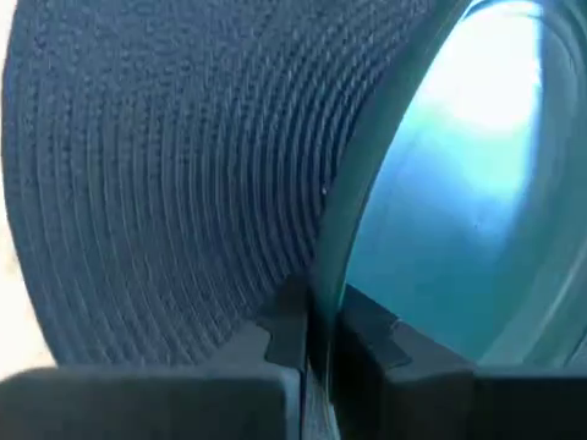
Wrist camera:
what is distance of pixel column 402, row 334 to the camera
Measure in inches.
2.7 inches
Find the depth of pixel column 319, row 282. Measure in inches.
3.6 inches
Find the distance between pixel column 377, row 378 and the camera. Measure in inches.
2.3 inches
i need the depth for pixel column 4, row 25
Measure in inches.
4.8 inches
